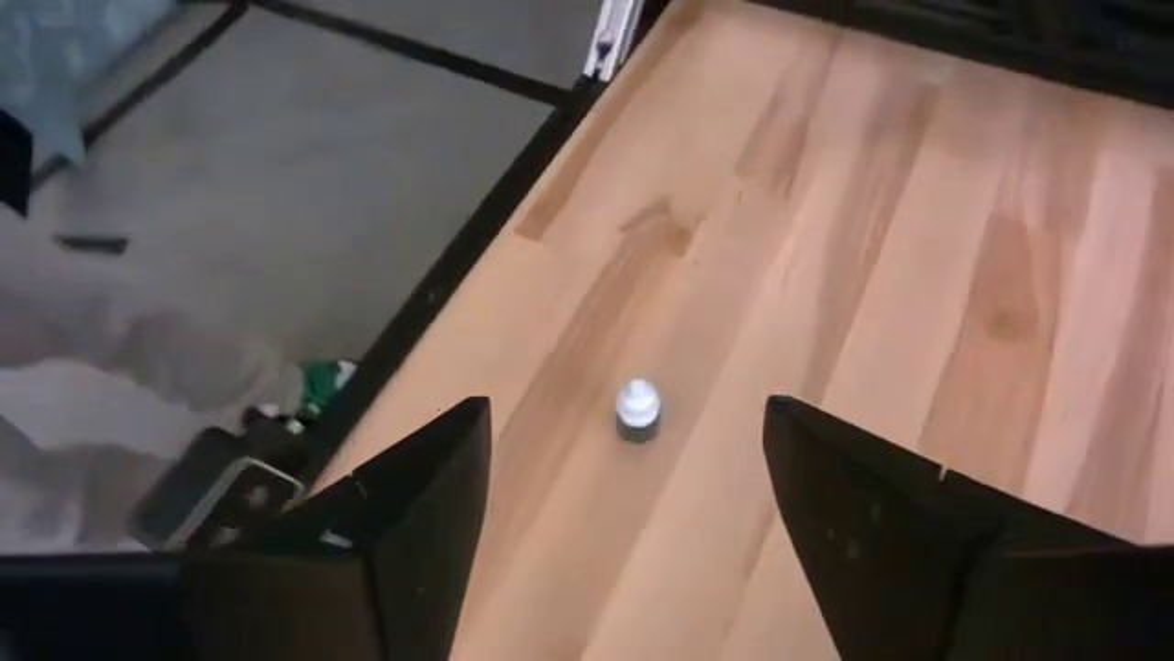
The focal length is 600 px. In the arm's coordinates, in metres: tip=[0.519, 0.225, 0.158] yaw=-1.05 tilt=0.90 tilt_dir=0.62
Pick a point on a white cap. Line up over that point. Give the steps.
White cap: pixel (637, 403)
Going straight down, the gripper lands at: (657, 571)
Gap right in the picture ≈ -0.004 m
Gap up in the picture ≈ 0.058 m
Picture right, in the arm's axes = (cos(yaw), sin(yaw)) = (cos(-1.05), sin(-1.05)) = (0.498, -0.867)
Picture up, in the arm's axes = (-sin(yaw), cos(yaw)) = (0.867, 0.498)
Move = gap right × picture right + gap up × picture up = -0.004 × (0.498, -0.867) + 0.058 × (0.867, 0.498) = (0.048, 0.032) m
Target = tip + move = (0.519, 0.225) + (0.048, 0.032) = (0.567, 0.257) m
Length of the move = √(0.048² + 0.032²) = 0.058 m
Lined up before moving (within 0.02 m)? 0.058 ≥ 0.02, so no
